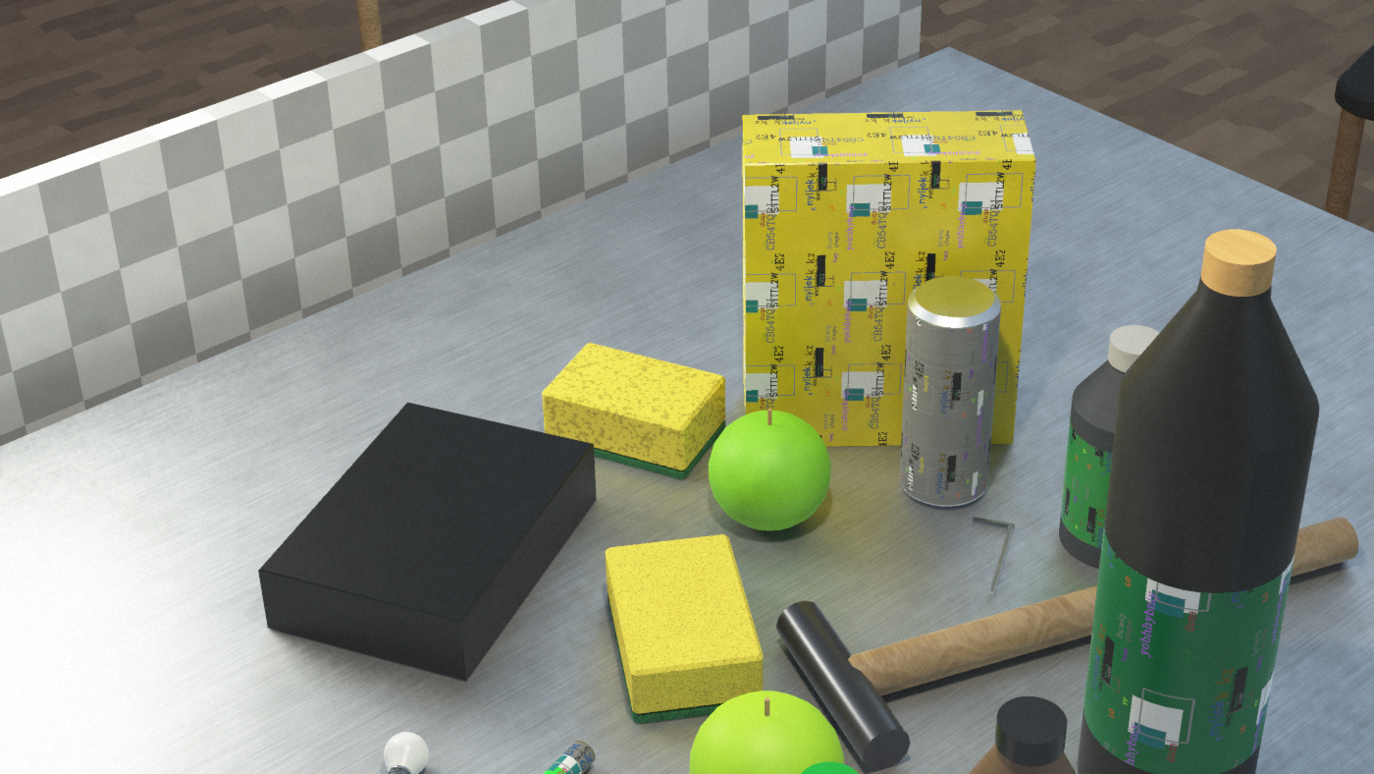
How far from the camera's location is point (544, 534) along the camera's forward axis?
1237mm

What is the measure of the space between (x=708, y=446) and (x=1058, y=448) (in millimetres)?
217

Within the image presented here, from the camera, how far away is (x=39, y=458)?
1.35m

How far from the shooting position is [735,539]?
50.10 inches

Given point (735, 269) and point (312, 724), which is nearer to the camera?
point (312, 724)

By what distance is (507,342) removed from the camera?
1453 millimetres

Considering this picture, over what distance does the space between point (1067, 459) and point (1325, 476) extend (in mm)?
187

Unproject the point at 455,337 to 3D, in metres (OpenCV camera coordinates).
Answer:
(-0.156, -0.033, 1.460)

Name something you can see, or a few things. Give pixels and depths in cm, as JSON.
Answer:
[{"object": "battery", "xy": [573, 759], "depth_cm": 110.4}, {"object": "sponge", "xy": [682, 627], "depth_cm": 115.3}]

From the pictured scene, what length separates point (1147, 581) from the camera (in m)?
0.99

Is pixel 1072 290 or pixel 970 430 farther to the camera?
pixel 1072 290

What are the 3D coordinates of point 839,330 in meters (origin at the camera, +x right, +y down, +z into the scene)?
(0.091, -0.034, 1.299)

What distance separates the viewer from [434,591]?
1.17 meters

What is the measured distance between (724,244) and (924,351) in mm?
347

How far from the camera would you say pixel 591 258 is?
154.2 cm

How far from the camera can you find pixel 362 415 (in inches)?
54.52

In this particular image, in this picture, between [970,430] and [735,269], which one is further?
[735,269]

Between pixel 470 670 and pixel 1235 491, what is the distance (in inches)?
17.15
